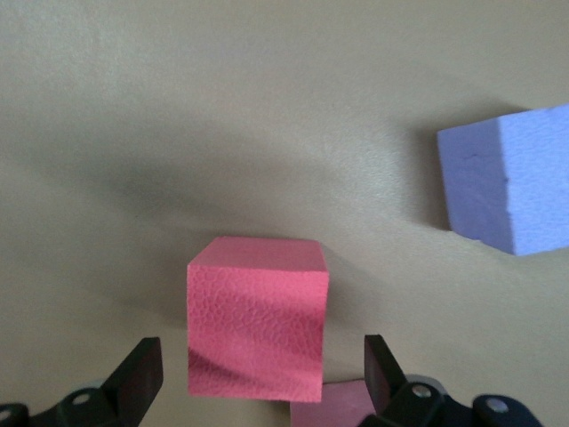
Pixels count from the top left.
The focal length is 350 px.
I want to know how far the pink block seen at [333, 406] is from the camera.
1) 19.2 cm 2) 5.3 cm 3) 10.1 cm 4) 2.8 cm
1)
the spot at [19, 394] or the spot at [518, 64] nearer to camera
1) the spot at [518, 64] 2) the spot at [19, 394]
1)
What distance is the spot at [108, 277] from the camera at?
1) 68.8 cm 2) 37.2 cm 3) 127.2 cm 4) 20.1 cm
4)
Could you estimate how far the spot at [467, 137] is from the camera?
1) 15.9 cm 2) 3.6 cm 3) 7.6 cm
1)
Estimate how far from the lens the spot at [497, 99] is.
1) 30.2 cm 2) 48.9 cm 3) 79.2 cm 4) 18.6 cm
4)
